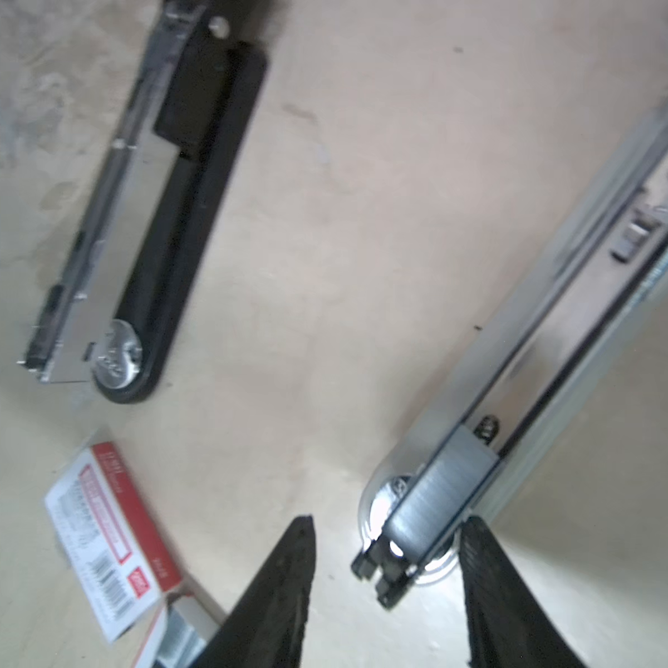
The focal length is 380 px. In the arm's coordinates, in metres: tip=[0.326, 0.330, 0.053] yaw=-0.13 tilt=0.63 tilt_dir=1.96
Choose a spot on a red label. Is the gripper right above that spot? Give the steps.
Red label: at (138, 580)
Spot straight below the gripper: (388, 536)
Gap right in the picture ≈ -0.117 m
Gap up in the picture ≈ -0.043 m
Picture right, in the arm's axes = (cos(yaw), sin(yaw)) = (cos(-0.13), sin(-0.13)) = (0.992, -0.130)
Picture up, in the arm's axes = (-sin(yaw), cos(yaw)) = (0.130, 0.992)
Move = gap right × picture right + gap up × picture up = -0.117 × (0.992, -0.130) + (-0.043) × (0.130, 0.992) = (-0.122, -0.027) m
Goal = tip + move = (0.326, 0.330) + (-0.122, -0.027) = (0.204, 0.303) m
Length of the move = √((-0.122)² + (-0.027)²) = 0.125 m
Lined up (within 0.02 m)? 0.125 ≥ 0.02, so no
